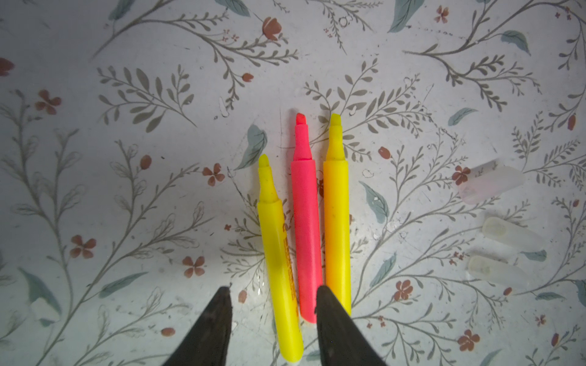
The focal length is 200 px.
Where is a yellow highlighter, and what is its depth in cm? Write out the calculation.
Pixel: (273, 230)
Edge pixels: (265, 260), (289, 257)
Span in pixels = sqrt((289 - 265)^2 + (260 - 257)^2) = 24 px
Real span ≈ 1.4 cm
Depth = focal length * real span / span in pixels = 200 * 1.4 / 24 = 11.7 cm
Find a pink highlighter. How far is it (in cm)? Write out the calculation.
Pixel: (306, 212)
Edge pixels: (300, 114), (312, 323)
Span in pixels = sqrt((312 - 300)^2 + (323 - 114)^2) = 209 px
Real span ≈ 12.3 cm
Depth = focal length * real span / span in pixels = 200 * 12.3 / 209 = 11.8 cm
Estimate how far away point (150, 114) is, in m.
0.117
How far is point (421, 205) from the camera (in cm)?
14.5
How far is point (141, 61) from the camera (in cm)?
11.4
